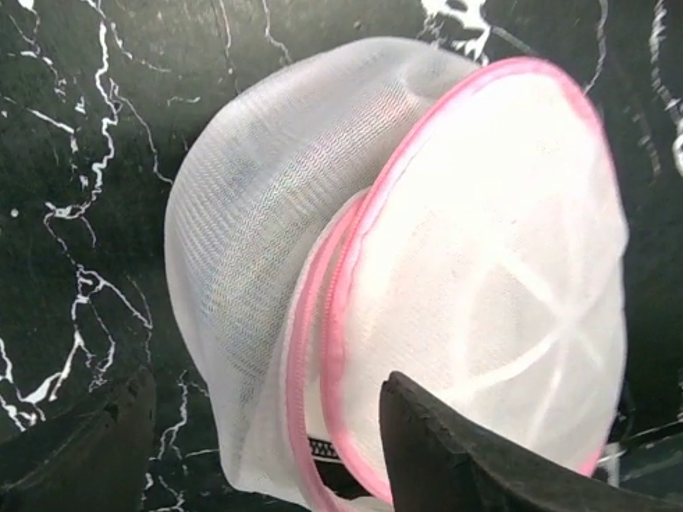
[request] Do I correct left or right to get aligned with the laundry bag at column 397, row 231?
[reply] right
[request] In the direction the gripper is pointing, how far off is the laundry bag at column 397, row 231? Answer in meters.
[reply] about 0.031 m
